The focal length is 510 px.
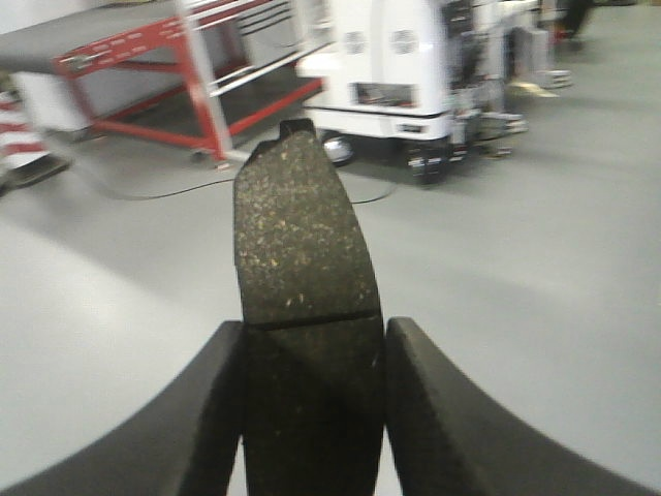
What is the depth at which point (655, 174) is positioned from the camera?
6.574 feet

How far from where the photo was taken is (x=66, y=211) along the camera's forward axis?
2.682 meters

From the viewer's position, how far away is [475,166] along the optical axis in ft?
7.484

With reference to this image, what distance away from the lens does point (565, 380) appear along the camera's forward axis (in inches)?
50.57

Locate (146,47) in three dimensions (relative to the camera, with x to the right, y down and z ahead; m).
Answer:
(-0.774, -0.798, 2.296)

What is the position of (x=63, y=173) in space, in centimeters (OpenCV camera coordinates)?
(-156.8, -32.0, 314.9)

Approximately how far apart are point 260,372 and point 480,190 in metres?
2.121

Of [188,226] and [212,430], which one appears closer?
[212,430]

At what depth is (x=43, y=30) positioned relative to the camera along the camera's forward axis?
8.633ft

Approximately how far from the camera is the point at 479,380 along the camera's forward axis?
1320 millimetres

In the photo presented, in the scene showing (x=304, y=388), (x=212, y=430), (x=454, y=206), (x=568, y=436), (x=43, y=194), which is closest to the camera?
(x=212, y=430)

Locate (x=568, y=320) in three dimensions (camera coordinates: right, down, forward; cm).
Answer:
(70.5, 27.1, 144.9)

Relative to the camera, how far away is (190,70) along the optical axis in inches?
98.58

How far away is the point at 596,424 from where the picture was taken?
1.173 m

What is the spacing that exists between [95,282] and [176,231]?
1.314 feet

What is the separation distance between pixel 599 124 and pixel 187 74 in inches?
78.56

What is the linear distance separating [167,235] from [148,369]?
0.813m

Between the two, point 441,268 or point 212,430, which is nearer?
point 212,430

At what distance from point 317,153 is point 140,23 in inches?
98.71

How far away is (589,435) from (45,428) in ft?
4.663

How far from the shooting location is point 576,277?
1594 millimetres

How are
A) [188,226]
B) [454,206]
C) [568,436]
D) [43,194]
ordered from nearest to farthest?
[568,436] → [454,206] → [188,226] → [43,194]

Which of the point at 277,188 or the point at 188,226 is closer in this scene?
the point at 277,188
